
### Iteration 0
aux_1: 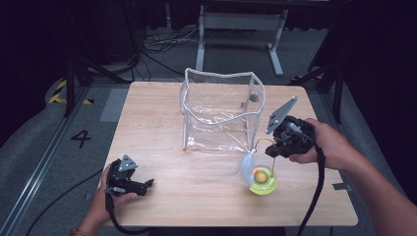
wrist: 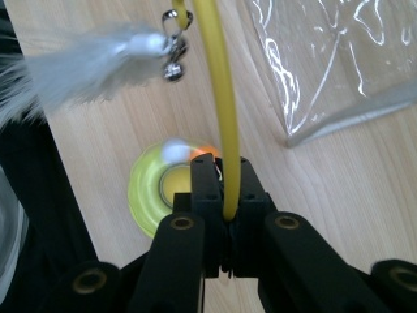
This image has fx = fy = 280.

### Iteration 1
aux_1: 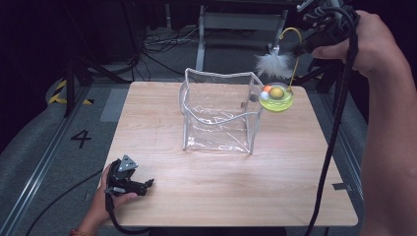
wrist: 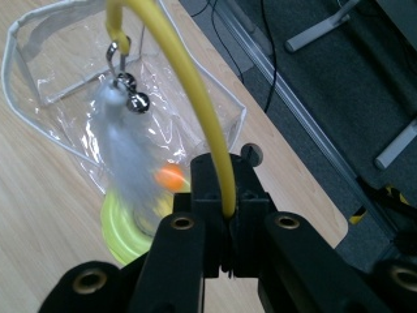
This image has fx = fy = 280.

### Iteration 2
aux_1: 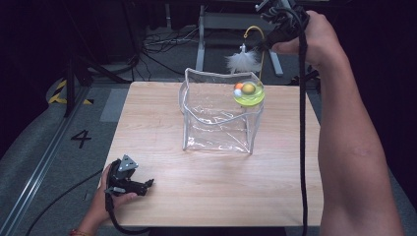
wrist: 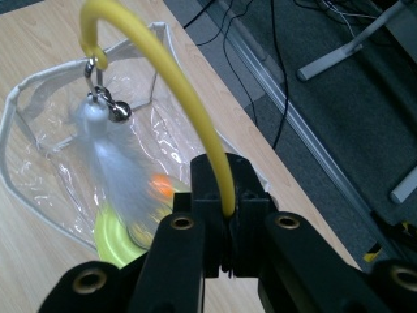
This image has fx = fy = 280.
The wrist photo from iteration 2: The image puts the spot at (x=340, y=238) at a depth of 137.1 cm.
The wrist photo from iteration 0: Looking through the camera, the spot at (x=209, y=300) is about 30.7 cm away.
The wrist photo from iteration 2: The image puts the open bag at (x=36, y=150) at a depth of 43.6 cm.
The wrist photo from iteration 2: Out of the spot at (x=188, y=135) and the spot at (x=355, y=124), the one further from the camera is the spot at (x=355, y=124).
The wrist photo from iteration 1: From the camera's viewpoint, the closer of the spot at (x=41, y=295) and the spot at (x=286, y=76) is the spot at (x=41, y=295).
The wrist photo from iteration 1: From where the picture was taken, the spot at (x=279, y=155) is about 59.0 cm away.
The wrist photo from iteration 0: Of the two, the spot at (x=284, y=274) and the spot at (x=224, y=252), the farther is the spot at (x=224, y=252).
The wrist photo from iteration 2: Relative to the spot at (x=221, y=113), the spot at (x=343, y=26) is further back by 119.4 cm.
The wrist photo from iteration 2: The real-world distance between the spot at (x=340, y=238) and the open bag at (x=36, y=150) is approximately 135.6 cm.
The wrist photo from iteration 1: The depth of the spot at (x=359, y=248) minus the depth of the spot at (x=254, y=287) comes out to 92.8 cm.
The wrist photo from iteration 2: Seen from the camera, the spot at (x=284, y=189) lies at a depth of 55.0 cm.
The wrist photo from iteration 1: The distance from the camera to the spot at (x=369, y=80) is 169.8 cm.
